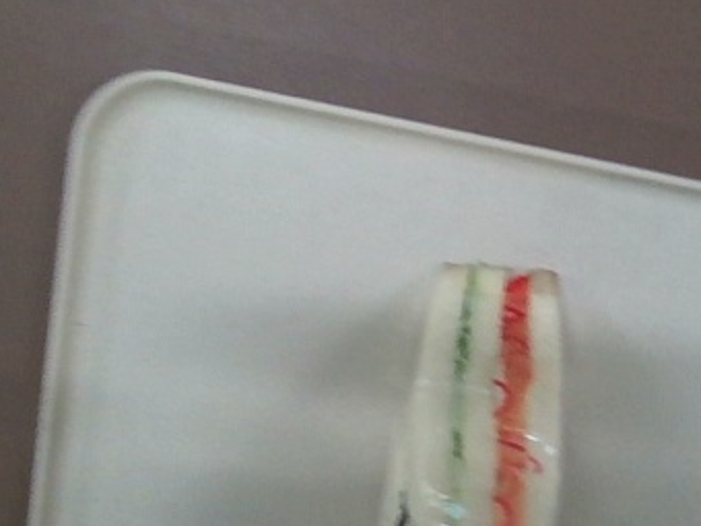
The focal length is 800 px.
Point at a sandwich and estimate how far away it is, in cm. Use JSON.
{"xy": [469, 465], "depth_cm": 27.4}
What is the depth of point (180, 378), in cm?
32.9
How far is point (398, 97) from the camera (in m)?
0.31
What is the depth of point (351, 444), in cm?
33.8
